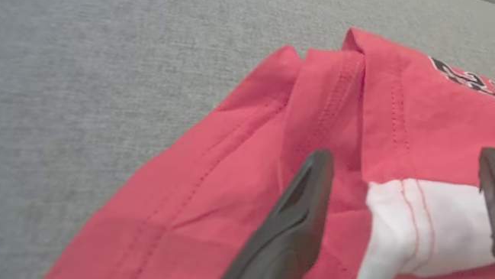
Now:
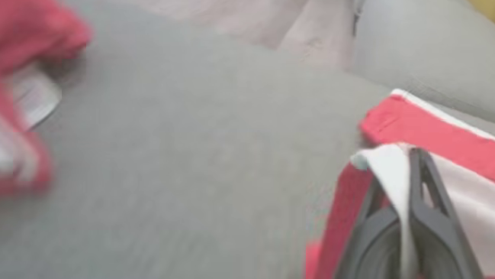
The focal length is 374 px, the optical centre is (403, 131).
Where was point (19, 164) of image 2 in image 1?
out of view
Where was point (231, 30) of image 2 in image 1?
out of view
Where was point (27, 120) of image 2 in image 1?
out of view
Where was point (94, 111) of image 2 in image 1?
out of view
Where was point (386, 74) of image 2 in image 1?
out of view
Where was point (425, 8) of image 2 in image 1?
out of view
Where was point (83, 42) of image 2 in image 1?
out of view
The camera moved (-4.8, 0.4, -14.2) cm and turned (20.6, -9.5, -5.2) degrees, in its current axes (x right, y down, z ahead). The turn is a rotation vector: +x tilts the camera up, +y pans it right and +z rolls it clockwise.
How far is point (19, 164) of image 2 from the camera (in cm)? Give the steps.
Same point in image 1: out of view, so can't triangulate
Depth by eye ≈ 15.2 cm
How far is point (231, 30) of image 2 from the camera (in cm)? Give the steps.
Same point in image 1: out of view, so can't triangulate
Depth by eye ≈ 132.8 cm
